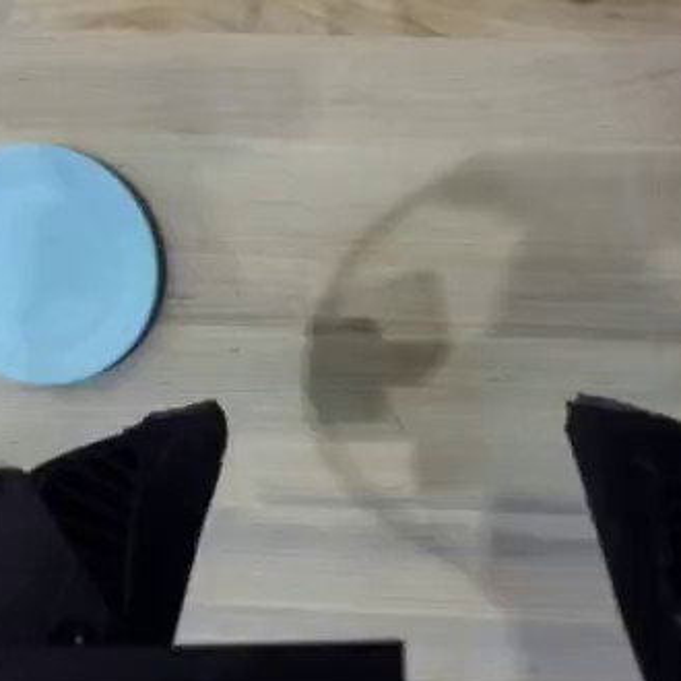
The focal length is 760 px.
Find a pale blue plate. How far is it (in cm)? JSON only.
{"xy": [42, 263], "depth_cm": 36.3}
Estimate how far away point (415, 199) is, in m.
0.36
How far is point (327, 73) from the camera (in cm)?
34.9
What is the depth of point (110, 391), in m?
0.38
